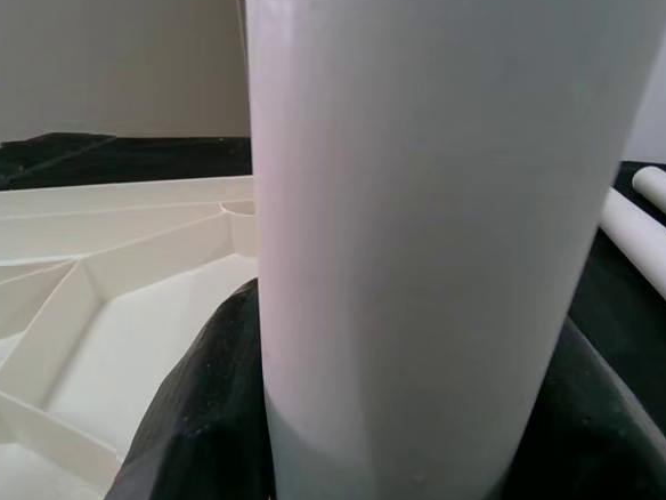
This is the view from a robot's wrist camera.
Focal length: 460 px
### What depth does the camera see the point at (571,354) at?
Looking through the camera, the point at (571,354) is about 6.1 cm away.

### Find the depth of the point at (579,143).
From where the picture was taken, the point at (579,143) is about 5.0 cm away.

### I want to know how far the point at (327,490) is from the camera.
The camera sees the point at (327,490) at a depth of 6.0 cm.

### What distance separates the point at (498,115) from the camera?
The camera's distance to the point at (498,115) comes out to 4.6 cm.

